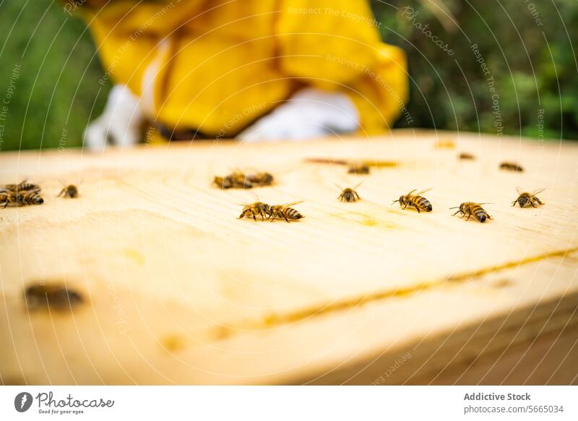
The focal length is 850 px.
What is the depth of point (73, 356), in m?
0.19
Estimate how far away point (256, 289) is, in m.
0.21
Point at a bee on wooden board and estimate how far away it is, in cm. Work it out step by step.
Position in the image: (51, 297)
Edges: (24, 296), (82, 298)
Size in pixels = sqrt((82 - 24)^2 + (298 - 296)^2) = 58 px
Real size: about 1.4 cm
Depth = focal length * real size / size in pixels = 850 * 1.4 / 58 = 20.5 cm
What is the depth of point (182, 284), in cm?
21.1
